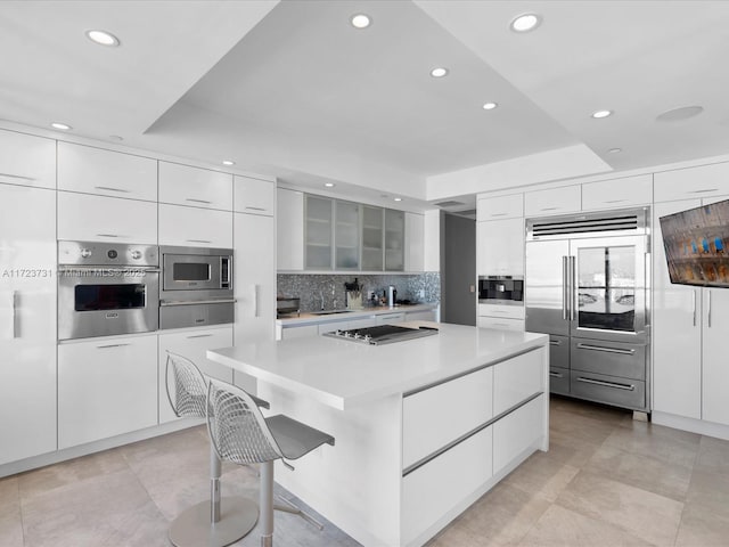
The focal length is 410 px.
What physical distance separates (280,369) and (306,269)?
265cm

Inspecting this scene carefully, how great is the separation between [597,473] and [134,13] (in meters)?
3.47

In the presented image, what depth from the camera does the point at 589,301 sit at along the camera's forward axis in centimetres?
393

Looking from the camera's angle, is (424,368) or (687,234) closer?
(424,368)

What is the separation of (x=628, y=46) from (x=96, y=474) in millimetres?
3741

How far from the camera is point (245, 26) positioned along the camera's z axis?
1.58 m

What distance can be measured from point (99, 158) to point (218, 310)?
1428 mm

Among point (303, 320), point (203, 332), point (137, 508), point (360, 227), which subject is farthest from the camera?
point (360, 227)

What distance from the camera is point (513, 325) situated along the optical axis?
175 inches

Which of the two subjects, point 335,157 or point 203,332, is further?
point 335,157

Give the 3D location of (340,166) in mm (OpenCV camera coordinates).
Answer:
(-249, -1081, 4125)

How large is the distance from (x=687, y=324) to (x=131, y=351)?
14.7 ft

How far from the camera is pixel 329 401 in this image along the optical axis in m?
1.50

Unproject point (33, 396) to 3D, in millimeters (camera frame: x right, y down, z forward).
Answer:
(-2168, 802, 2662)

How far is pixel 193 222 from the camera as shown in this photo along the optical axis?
3344 millimetres

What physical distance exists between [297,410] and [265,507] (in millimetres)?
543

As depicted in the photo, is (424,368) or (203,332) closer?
(424,368)

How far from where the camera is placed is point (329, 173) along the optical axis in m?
4.02

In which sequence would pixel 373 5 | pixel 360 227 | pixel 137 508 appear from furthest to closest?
pixel 360 227 > pixel 137 508 > pixel 373 5

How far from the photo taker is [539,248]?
13.9 ft

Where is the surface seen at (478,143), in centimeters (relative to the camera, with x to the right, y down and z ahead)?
(108, -123, 382)

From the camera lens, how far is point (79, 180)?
281 cm

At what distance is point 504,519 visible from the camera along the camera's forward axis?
215 cm
